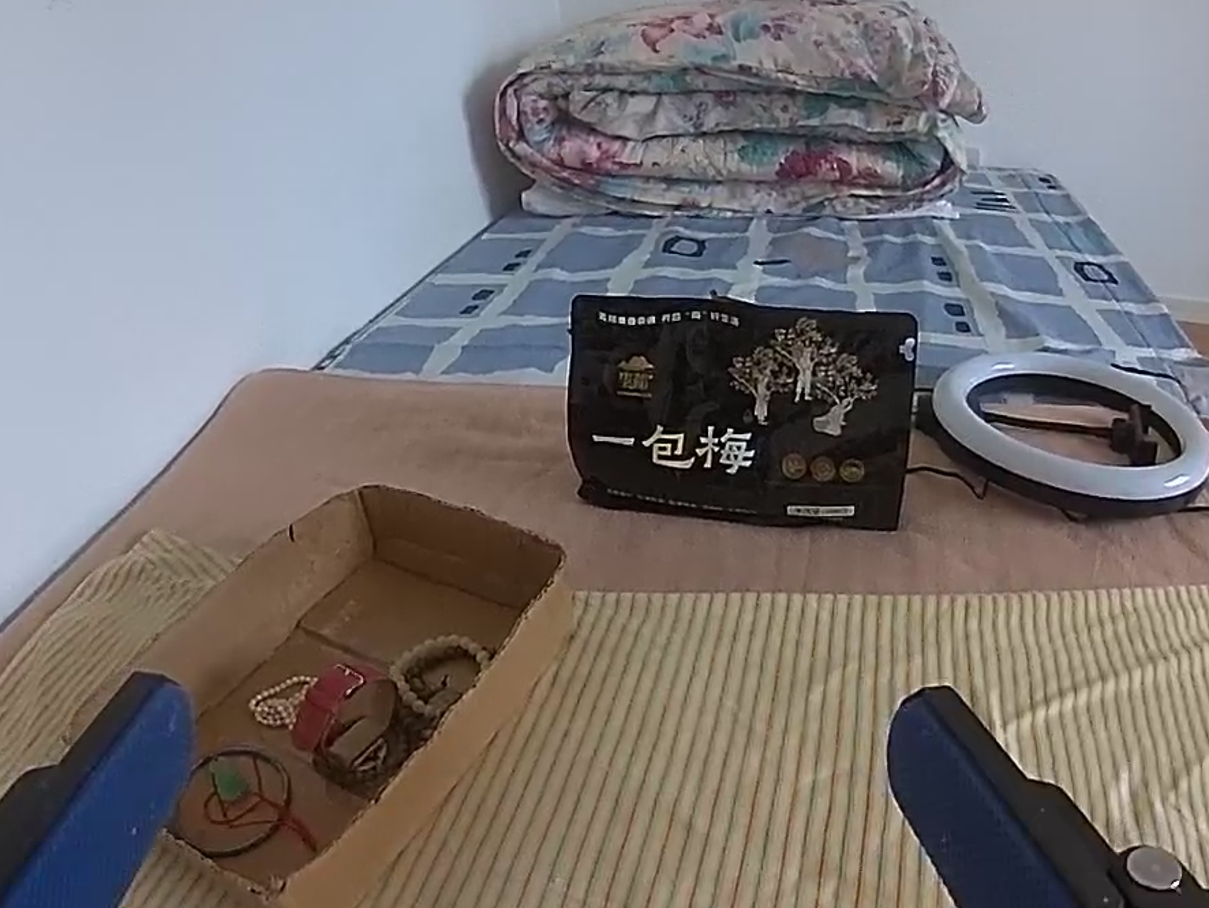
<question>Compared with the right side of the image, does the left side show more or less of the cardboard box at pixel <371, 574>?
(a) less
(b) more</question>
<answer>b</answer>
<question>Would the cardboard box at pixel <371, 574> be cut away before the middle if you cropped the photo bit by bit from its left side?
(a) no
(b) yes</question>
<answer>b</answer>
